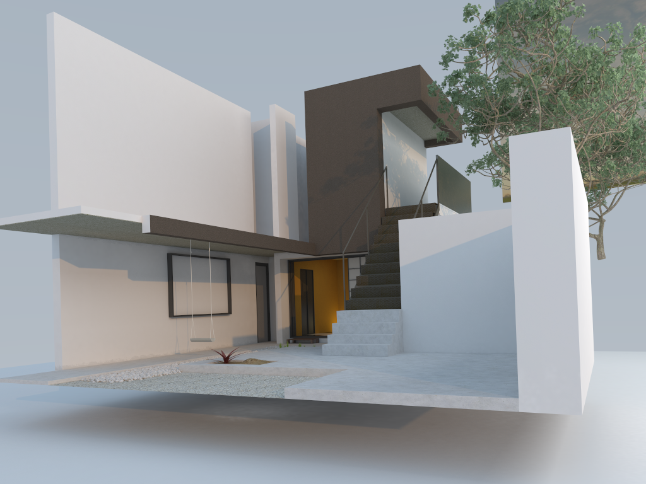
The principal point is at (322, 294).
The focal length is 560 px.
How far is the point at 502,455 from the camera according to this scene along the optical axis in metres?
5.69

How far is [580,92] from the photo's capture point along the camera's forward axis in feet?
33.1

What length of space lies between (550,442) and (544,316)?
2216 millimetres

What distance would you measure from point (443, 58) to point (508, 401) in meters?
5.93

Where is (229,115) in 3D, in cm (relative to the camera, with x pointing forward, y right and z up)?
(1320, -221, 425)

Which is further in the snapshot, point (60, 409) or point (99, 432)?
point (60, 409)

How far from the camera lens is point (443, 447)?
6.08 m

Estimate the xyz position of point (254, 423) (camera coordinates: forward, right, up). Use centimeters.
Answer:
(768, -94, -178)

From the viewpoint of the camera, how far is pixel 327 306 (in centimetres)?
1559

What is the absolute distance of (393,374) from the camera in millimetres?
6610

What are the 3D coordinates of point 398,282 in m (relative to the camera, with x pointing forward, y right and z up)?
(10.19, 1.38, 0.22)

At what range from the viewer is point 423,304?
9263 mm

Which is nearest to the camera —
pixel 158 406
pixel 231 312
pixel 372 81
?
pixel 158 406

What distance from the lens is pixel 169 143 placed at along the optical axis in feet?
37.1

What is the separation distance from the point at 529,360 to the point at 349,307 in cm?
553

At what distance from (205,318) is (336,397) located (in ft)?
23.5

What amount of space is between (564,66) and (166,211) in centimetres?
784

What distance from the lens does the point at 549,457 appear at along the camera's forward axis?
557 cm

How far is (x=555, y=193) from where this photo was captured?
4607 millimetres

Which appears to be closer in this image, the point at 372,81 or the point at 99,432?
the point at 99,432

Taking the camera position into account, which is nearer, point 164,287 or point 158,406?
point 158,406

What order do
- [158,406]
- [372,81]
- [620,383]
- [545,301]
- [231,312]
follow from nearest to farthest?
[545,301]
[158,406]
[620,383]
[372,81]
[231,312]

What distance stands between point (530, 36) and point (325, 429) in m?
6.66
